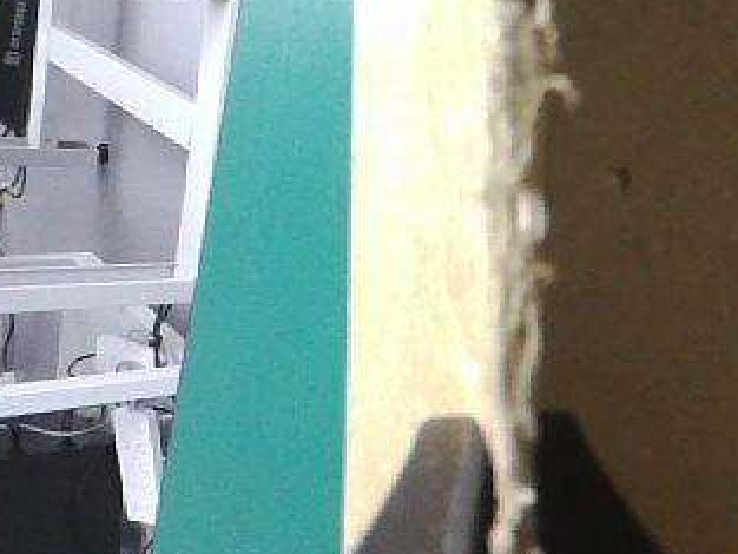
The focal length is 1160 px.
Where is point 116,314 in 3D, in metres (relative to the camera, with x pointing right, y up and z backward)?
(-0.604, -0.087, -2.925)

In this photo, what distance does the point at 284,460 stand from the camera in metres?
0.56

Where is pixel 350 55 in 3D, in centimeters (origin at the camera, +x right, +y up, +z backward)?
(-0.8, 9.3, -48.9)

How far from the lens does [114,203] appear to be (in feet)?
10.73

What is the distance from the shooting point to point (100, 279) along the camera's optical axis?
2513mm

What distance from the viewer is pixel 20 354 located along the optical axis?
3532 mm

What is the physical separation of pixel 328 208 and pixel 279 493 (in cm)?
14.4

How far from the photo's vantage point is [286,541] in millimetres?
561

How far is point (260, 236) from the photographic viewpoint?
0.57m

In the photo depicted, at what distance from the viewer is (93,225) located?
342.3cm

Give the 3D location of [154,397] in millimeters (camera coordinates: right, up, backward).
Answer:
(-439, -246, -2508)

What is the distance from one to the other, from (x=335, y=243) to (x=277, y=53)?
0.335 feet

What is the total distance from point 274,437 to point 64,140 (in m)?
3.14

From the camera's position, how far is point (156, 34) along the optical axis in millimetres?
2942

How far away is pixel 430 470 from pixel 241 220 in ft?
1.60

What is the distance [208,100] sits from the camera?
2447mm

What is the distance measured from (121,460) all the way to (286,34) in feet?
7.33
